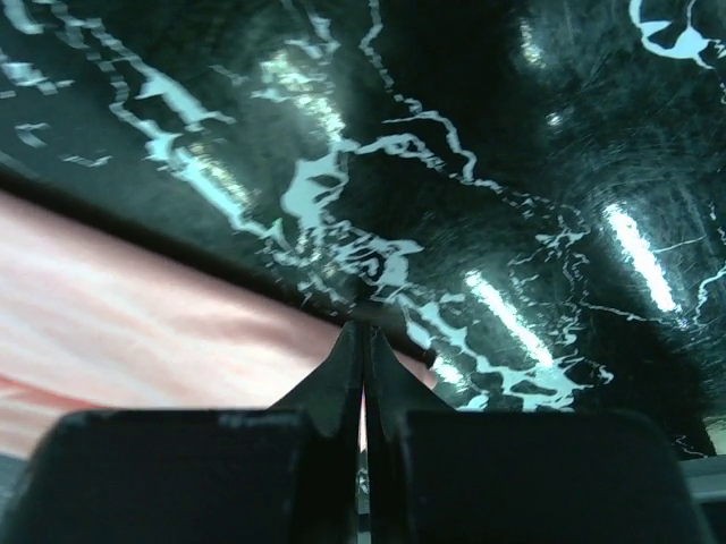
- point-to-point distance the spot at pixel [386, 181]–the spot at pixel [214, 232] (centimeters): 5.7
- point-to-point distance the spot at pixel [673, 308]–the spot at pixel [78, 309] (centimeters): 20.3
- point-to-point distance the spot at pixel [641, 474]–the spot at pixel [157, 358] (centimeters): 18.5
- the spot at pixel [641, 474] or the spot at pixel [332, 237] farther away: spot at pixel [332, 237]
